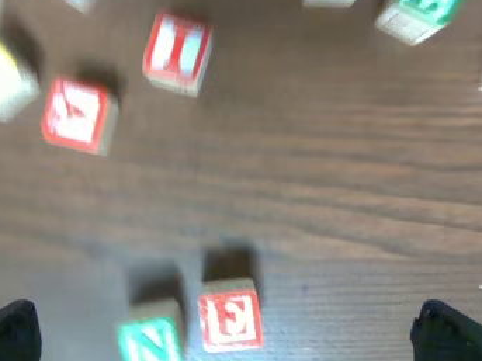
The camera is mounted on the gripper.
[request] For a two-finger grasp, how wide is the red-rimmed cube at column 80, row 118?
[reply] 36 mm.
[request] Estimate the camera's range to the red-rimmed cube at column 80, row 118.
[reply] 235 mm.
